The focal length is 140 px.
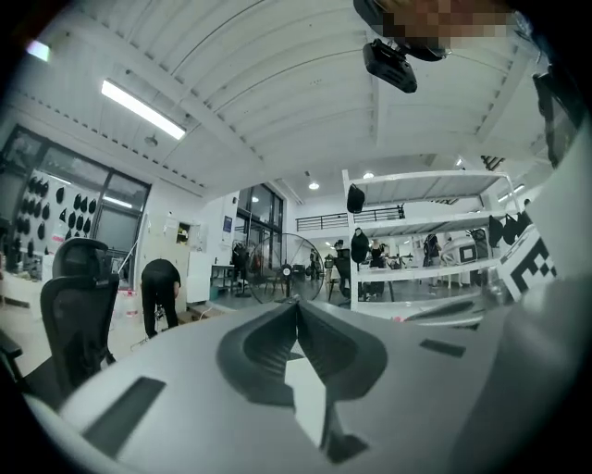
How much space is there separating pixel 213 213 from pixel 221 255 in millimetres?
1112

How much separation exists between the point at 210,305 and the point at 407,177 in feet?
11.783

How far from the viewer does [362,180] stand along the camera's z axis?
1.152m

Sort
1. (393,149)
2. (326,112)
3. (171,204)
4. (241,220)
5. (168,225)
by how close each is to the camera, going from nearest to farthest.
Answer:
(326,112) → (393,149) → (168,225) → (171,204) → (241,220)

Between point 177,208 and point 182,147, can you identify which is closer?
point 182,147

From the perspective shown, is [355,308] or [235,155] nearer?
[355,308]

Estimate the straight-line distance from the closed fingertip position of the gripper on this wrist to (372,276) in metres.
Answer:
1.084

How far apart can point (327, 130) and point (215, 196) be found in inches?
106.74

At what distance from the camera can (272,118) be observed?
1.450 m

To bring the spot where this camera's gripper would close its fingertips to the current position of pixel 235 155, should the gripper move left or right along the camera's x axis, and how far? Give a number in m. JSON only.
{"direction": "left", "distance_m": 1.032}

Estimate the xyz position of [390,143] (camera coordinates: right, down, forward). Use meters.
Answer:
(1.373, -1.335, 1.574)

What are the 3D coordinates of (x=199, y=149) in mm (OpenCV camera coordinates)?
(-1595, -1412, 1816)

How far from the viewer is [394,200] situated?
1502 millimetres

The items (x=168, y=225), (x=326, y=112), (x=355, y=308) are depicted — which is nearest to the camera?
(x=355, y=308)

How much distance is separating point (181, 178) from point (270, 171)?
2078 millimetres

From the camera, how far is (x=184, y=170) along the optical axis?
2.264m

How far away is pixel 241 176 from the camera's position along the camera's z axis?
254.8 centimetres

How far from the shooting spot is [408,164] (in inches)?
164.77

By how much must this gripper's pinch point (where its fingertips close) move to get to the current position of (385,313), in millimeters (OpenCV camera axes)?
(816, 672, 950)

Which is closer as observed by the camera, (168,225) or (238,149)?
(238,149)

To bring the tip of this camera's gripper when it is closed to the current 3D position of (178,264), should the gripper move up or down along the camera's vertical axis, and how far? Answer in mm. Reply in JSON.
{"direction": "down", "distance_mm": 487}

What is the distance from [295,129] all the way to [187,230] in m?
2.644

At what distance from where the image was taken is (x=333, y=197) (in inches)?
289.67

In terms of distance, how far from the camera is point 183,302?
2033mm

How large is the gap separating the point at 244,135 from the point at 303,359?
2.418 metres

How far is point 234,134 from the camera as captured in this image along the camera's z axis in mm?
1610

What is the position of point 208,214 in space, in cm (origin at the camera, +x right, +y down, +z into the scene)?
(-220.2, -52.1, 316.2)
